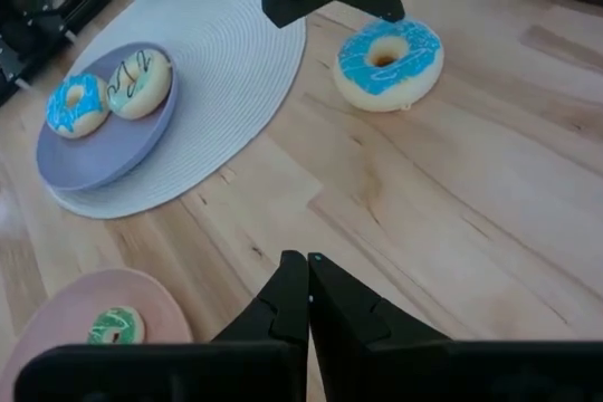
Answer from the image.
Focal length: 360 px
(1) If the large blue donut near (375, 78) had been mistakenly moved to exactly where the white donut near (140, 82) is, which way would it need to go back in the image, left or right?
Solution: right
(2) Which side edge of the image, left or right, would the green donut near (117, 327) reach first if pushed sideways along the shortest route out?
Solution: left
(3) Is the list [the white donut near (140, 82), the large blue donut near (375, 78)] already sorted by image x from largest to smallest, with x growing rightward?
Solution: no
